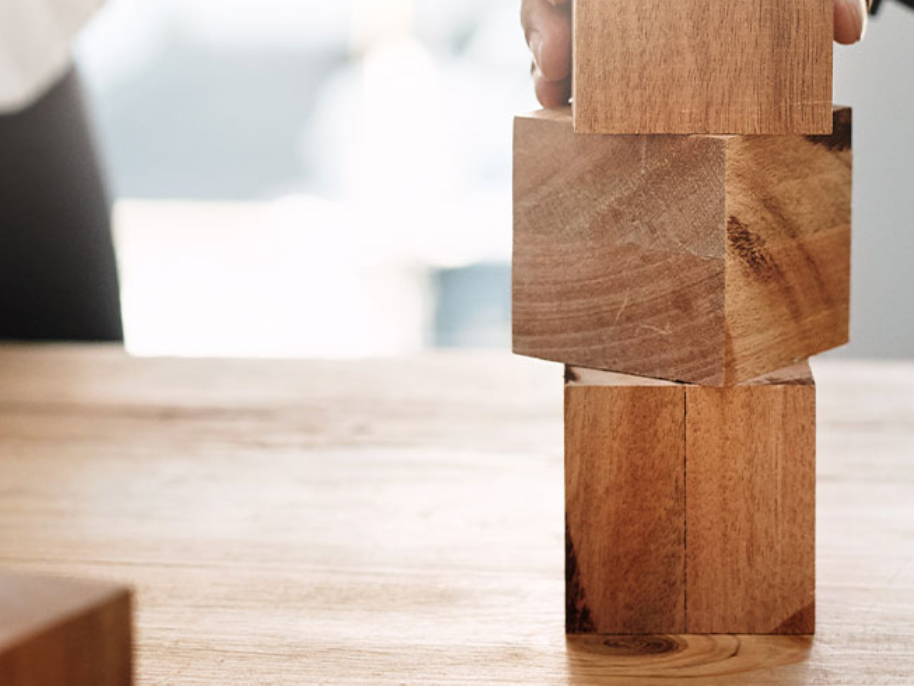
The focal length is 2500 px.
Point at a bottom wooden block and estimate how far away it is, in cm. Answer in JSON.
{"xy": [689, 504], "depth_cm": 66.3}
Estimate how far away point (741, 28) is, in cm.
62.1
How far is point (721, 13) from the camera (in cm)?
62.1
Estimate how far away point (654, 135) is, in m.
0.632
